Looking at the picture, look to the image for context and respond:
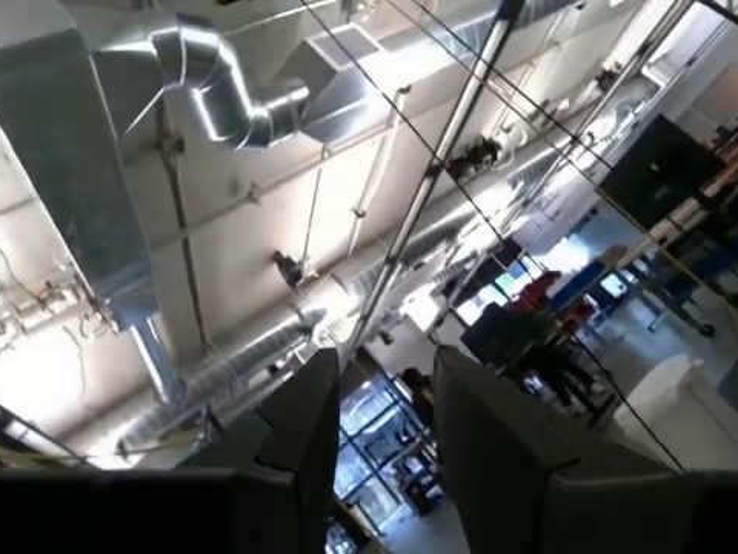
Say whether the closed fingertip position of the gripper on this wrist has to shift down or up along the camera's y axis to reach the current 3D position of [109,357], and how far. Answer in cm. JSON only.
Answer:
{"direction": "down", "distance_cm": 55.0}

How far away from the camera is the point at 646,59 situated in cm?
530.5

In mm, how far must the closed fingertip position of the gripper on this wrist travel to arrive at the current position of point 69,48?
1889

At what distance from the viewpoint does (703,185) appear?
8.167ft

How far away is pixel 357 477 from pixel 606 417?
92.51 inches

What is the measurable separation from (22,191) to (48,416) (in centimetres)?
193.8

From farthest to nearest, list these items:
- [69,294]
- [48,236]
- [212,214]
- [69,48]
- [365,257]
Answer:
1. [365,257]
2. [212,214]
3. [69,294]
4. [48,236]
5. [69,48]

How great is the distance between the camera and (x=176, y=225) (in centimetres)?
308.9

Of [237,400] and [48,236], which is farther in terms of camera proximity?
[237,400]

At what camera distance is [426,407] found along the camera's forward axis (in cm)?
487.8

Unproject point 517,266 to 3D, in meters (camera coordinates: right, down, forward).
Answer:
(1.556, -0.106, 5.365)

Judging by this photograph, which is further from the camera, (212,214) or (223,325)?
(223,325)

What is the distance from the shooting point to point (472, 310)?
5420 millimetres

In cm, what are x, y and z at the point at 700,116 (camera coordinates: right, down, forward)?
(303.8, -147.6, 473.1)

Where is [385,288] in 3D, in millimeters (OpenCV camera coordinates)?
(151, 113, 4947)

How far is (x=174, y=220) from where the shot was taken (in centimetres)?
304.5

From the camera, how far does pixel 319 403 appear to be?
78 millimetres

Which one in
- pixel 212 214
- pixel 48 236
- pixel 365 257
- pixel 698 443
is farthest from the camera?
pixel 365 257

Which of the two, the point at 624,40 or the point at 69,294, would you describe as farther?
the point at 624,40

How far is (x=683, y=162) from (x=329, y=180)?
227.4 centimetres

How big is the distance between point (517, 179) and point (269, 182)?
3083 millimetres

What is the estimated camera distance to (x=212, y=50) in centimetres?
195.7

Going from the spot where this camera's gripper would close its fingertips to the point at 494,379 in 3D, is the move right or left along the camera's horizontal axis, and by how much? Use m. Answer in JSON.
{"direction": "right", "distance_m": 0.017}

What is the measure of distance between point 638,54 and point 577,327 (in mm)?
2832

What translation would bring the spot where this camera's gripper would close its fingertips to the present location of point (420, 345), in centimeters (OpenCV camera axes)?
(54.1, 71.6, 531.6)

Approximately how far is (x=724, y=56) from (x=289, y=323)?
4.76 metres

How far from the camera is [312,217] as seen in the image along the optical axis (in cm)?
408.7
